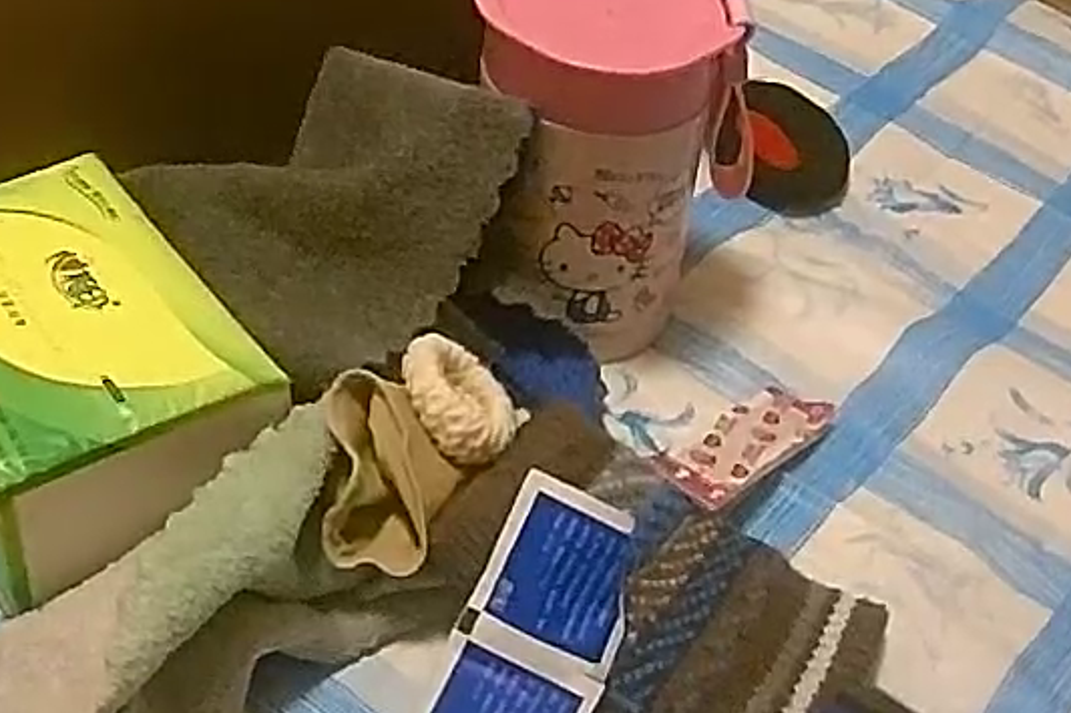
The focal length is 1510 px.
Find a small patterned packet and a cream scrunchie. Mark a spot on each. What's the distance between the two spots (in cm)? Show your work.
Small patterned packet: pixel (744, 444), depth ~ 52.1 cm
Cream scrunchie: pixel (463, 390), depth ~ 50.1 cm
Difference across the image ~ 10.5 cm
Depth difference = 52.1 - 50.1 = 2.0 cm
Total distance = sqrt(difference across the image**2 + depth difference**2) = sqrt(10.5**2 + 2.0**2) = 10.7 cm
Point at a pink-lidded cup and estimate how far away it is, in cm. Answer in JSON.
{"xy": [603, 151], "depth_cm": 51.0}
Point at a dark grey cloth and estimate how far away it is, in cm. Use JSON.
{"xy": [342, 211], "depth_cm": 51.1}
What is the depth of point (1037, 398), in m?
0.559
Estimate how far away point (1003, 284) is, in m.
0.615
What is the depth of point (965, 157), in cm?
68.2
